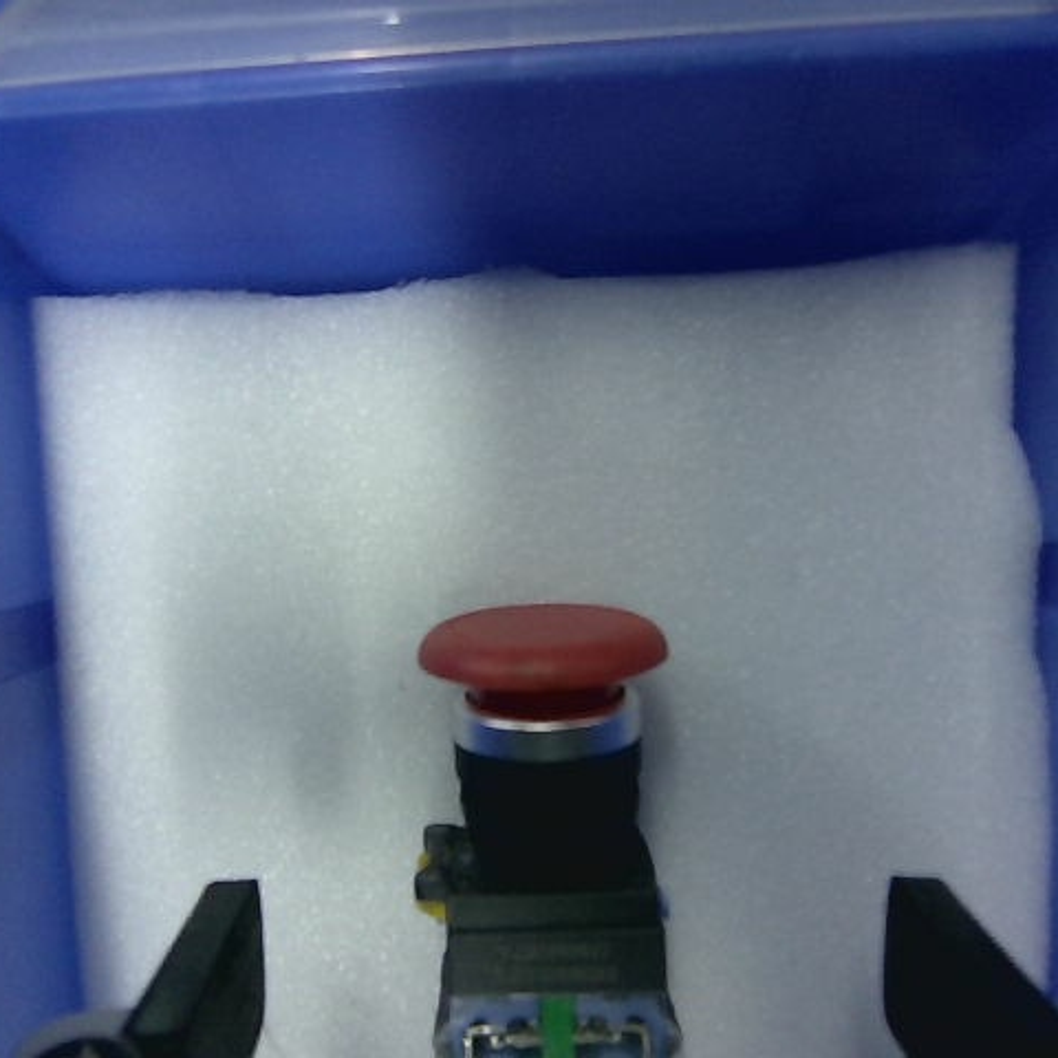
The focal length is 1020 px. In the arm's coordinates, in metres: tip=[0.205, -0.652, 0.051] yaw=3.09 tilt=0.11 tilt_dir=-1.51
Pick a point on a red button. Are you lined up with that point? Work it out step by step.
Red button: at (549, 660)
Spot straight below the gripper: (583, 899)
Error right in the image ≈ -0.005 m
Error up in the image ≈ 0.039 m
Image right, in the arm's axes = (cos(yaw), sin(yaw)) = (cos(3.09), sin(3.09)) = (-0.999, 0.052)
Image up, in the arm's axes = (-sin(yaw), cos(yaw)) = (-0.052, -0.999)
Move = error right × image right + error up × image up = -0.005 × (-0.999, 0.052) + 0.039 × (-0.052, -0.999) = (0.003, -0.039) m
Goal = tip + move = (0.205, -0.652) + (0.003, -0.039) = (0.208, -0.691) m
Distance to move = √(0.003² + (-0.039)²) = 0.039 m
Lined up (within 0.02 m)? 0.039 ≥ 0.02, so no
